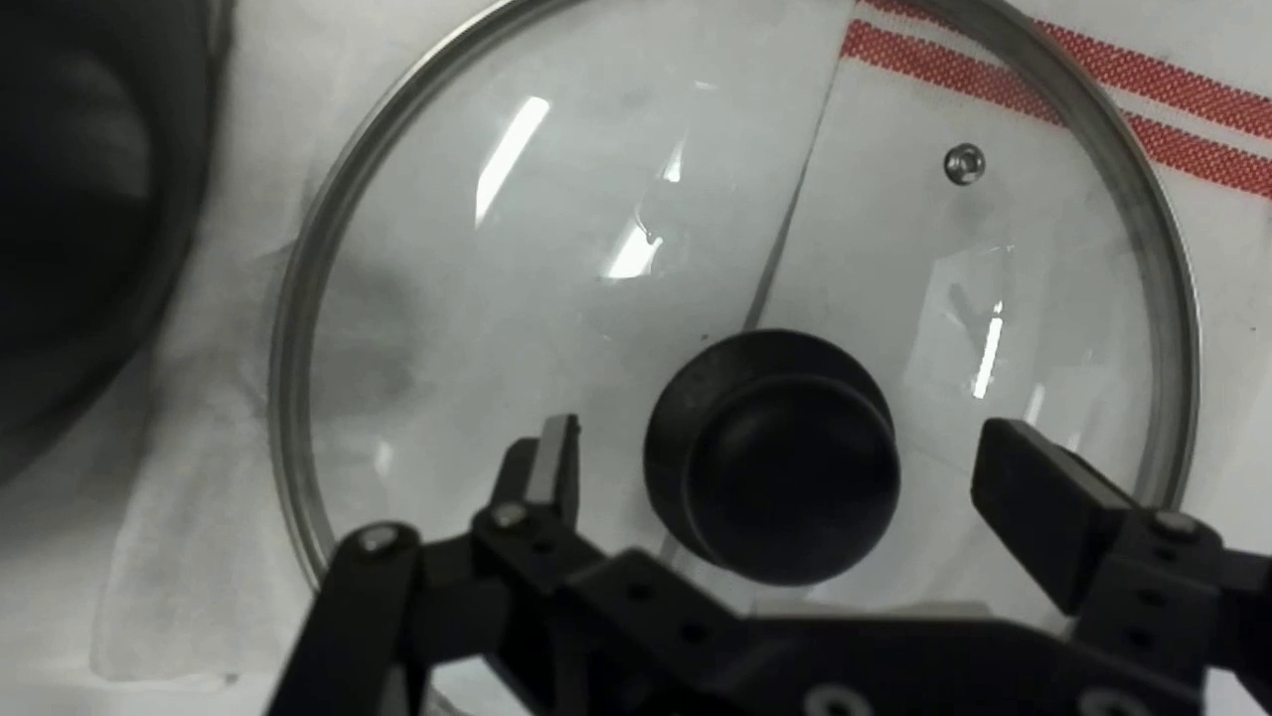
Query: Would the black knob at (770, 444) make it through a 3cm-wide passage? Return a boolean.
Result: false
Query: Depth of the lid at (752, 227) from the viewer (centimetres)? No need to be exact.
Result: Estimated at 20cm.
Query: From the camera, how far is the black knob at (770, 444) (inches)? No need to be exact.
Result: 6in.
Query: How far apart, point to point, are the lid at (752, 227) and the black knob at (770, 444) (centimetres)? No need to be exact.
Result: Close to 7cm.
